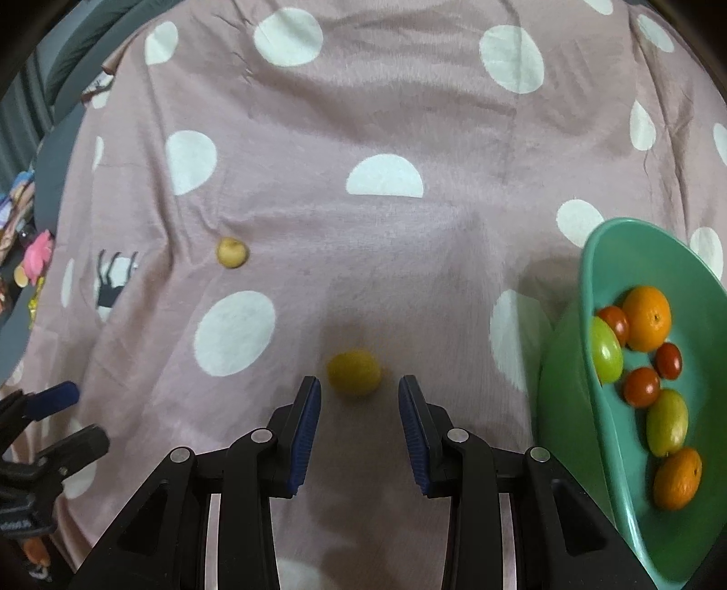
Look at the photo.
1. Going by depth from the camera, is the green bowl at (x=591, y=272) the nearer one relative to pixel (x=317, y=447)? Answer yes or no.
yes
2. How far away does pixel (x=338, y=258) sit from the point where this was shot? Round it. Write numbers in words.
twenty centimetres
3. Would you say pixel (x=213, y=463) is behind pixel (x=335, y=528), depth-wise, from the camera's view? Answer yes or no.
no
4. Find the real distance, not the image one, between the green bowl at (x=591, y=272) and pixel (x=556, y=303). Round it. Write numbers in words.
eight centimetres
